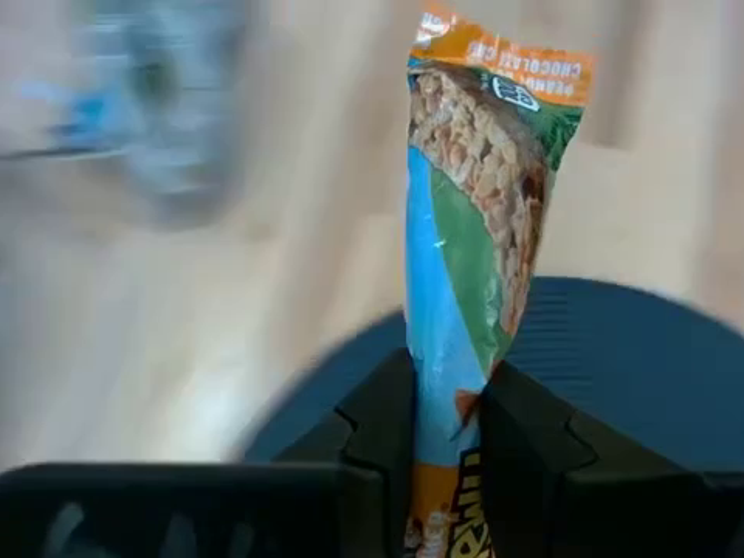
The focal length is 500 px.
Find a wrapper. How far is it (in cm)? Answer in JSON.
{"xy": [498, 90], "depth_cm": 9.1}
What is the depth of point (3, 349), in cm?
25.1
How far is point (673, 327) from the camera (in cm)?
26.9
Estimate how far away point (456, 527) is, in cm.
8.3
